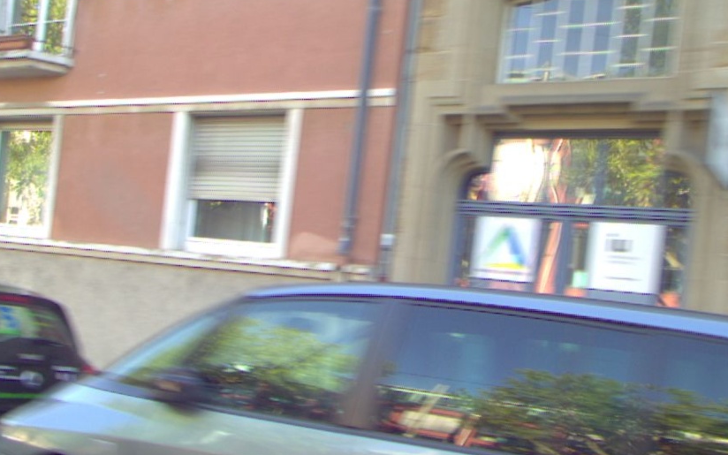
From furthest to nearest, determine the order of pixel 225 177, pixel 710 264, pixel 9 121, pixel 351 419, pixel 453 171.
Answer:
pixel 9 121 > pixel 225 177 > pixel 453 171 > pixel 710 264 > pixel 351 419

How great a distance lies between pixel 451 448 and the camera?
3160 millimetres

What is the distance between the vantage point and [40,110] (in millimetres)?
11206

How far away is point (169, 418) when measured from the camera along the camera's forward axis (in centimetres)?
376

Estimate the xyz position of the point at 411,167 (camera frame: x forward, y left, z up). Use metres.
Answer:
(8.51, -0.44, 0.55)

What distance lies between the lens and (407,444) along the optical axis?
3.20 m

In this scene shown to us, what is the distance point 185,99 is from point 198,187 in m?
0.96

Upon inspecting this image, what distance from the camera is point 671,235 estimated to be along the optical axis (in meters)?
7.67

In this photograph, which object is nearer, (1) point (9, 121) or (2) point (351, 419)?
(2) point (351, 419)

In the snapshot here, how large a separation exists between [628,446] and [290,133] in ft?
22.4

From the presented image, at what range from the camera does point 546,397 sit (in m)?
3.06

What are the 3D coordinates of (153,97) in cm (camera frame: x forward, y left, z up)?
(1032, 249, 146)

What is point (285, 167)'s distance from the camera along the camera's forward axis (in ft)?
30.2

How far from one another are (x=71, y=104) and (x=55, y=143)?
20.8 inches

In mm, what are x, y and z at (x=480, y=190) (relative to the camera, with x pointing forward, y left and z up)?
(9531, -1241, 372)

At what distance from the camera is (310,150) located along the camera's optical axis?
9.14 metres

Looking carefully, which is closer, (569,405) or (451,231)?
(569,405)

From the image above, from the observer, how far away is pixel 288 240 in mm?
9099

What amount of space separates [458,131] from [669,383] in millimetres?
5875

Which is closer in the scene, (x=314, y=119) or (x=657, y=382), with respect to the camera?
(x=657, y=382)

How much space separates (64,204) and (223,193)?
2361mm

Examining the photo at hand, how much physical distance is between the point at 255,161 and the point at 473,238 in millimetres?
2528

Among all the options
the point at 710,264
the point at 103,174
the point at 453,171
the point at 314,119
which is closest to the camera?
the point at 710,264
